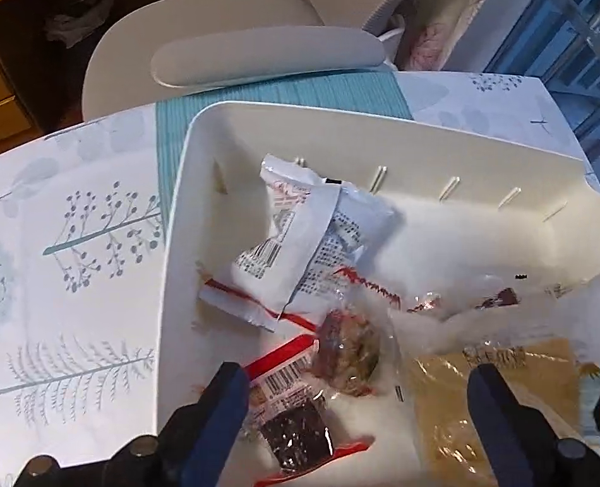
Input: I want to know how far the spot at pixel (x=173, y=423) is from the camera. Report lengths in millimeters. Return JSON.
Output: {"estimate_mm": 86}
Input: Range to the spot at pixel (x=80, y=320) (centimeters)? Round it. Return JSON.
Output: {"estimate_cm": 25}
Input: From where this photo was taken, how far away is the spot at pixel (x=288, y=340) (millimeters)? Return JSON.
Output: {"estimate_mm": 248}
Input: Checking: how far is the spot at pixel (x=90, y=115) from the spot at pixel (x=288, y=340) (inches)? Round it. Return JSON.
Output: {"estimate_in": 21}
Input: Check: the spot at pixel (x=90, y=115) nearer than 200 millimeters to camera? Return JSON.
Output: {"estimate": false}
